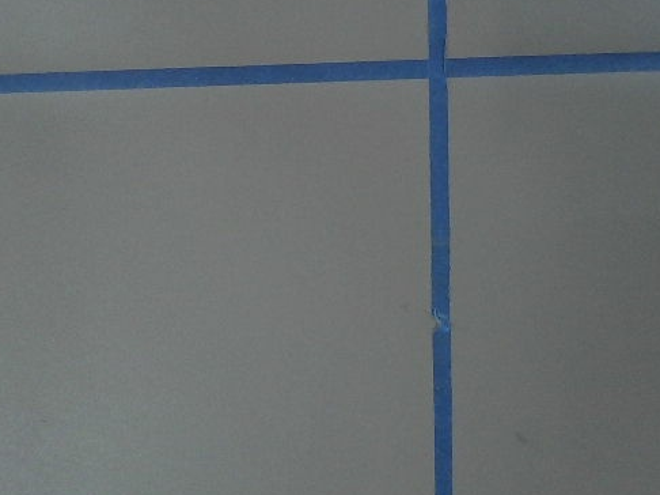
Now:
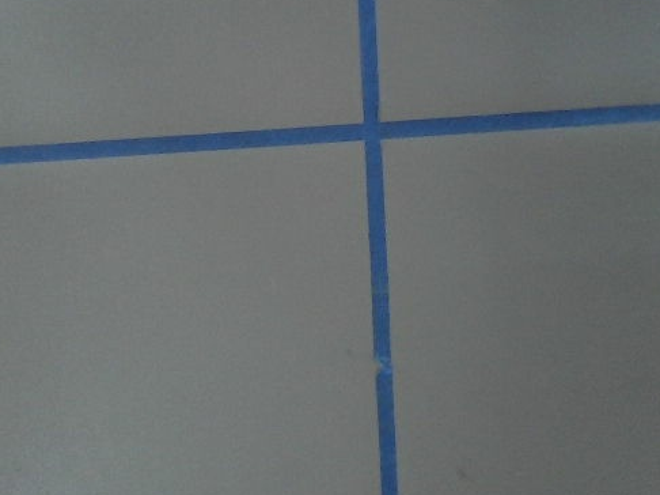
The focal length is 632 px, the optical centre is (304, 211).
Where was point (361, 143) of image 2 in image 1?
[425, 81]
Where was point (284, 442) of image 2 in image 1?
[329, 401]
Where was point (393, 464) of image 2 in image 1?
[445, 427]
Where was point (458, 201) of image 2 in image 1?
[529, 148]
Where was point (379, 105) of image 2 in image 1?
[447, 40]
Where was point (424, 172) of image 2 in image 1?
[493, 114]
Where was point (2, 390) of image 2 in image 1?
[27, 338]
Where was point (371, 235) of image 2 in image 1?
[432, 183]
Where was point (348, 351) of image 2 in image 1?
[402, 307]
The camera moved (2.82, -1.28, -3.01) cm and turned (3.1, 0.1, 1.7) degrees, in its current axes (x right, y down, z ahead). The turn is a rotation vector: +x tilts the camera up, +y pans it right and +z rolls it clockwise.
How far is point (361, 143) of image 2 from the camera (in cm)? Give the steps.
Match in image 1: (425, 81)
Lens distortion: small
Corrected for the turn = (425, 81) rotated by (-3.1, -0.1, -1.7) degrees = (419, 113)
Disparity in x = 419 - 361 = 58 px
Pixels from centre = 419 - 304 = 115 px
Depth = (focal length × move right - pixels from centre × move ahead) / disparity = (632 × 2.82 - 115 × (-3.01)) / 58 = (1782.24 - (-346.15)) / 58 = 2128.39 / 58 = 36.7 cm
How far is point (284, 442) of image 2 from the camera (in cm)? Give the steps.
Match in image 1: (329, 401)
Lens distortion: small
Corrected for the turn = (329, 401) rotated by (-3.1, -0.1, -1.7) degrees = (335, 438)
Disparity in x = 335 - 284 = 51 px
Pixels from centre = 335 - 304 = 31 px
Depth = (focal length × move right - pixels from centre × move ahead) / disparity = (632 × 2.82 - 31 × (-3.01)) / 51 = (1782.24 - (-93.31)) / 51 = 1875.55 / 51 = 36.8 cm
